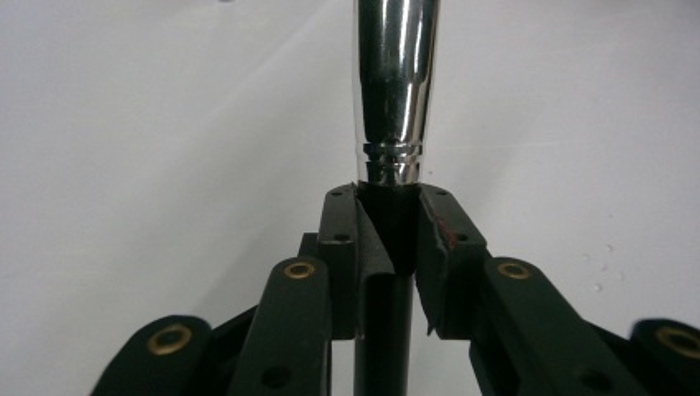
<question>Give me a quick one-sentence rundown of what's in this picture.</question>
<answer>A black two-jaw gripper is closed around a slim object with a black shaft and a shiny metal section, against a plain whitish surface with a few small clear droplet-like spots.</answer>
<question>How much greater is the camera distance to pixel (139,279) than to pixel (469,231) (mm)?</question>
<answer>My estimate is 94 mm.</answer>
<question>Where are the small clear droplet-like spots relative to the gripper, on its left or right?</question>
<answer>They're on the pale surface to the right of the gripper jaws.</answer>
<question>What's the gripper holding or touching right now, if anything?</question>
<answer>It has a slim rod-like object with a black lower part and a shiny silver upper part between its jaws.</answer>
<question>Which is farther from the spot the photo was taken from, pixel (60,373) or pixel (231,40)?</question>
<answer>Pixel (231,40) is the more distant one.</answer>
<question>Need the camera-distance difference: pixel (35,378) minus the chrome ferrule seen at (395,99). I need it in mm.</question>
<answer>71 mm.</answer>
